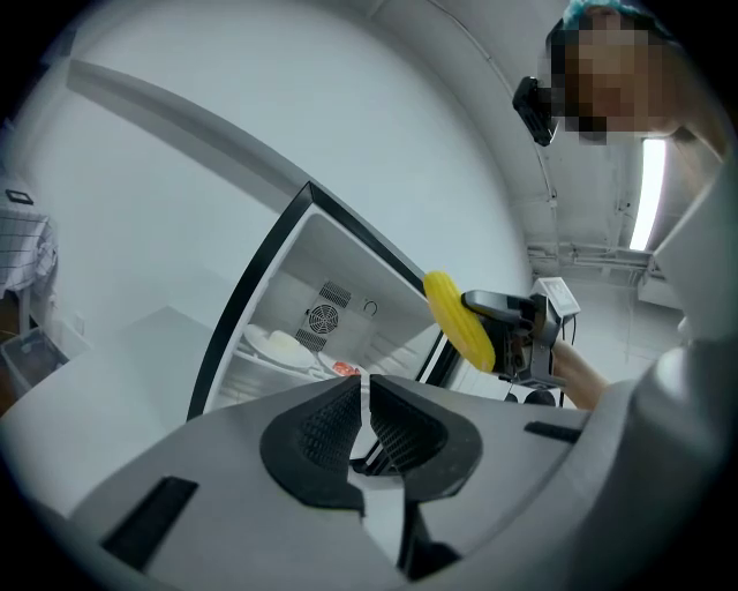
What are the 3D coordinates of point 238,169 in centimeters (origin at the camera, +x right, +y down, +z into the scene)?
(-53.2, -51.3, 53.6)

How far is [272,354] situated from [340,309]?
9.50 inches

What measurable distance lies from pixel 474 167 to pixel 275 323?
1679 mm

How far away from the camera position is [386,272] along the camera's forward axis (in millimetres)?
305

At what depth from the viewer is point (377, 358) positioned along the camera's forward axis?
48.0 cm

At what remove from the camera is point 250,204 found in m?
0.595

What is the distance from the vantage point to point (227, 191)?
21.13 inches

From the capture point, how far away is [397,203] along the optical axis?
77.8 centimetres

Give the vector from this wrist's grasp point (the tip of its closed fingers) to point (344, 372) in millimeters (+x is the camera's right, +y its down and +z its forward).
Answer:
(-58, 125, 259)

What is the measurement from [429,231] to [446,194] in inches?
12.25

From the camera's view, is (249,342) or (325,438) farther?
(249,342)

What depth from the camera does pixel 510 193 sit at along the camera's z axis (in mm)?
1532

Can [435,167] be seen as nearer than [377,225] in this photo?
No

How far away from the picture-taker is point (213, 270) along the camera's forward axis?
564mm

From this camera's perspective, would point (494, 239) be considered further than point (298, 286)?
Yes

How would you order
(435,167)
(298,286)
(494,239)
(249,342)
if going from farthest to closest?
(494,239) → (435,167) → (298,286) → (249,342)

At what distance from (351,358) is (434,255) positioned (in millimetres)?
742

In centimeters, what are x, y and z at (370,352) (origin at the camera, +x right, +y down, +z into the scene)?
(1.3, 18.1, 51.1)

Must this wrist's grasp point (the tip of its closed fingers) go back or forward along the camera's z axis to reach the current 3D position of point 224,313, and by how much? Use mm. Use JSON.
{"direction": "forward", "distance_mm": 64}

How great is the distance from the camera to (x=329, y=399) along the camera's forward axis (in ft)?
0.244

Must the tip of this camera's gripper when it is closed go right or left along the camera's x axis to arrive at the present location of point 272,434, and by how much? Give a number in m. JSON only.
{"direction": "left", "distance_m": 0.041}

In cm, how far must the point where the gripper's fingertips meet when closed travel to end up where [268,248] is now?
18.4

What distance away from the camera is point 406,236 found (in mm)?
834

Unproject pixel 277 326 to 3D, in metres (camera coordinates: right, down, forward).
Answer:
(-0.219, 0.082, 0.399)

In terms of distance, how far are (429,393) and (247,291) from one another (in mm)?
211

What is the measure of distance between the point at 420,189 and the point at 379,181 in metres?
0.263

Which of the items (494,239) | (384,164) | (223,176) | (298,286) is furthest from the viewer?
(494,239)
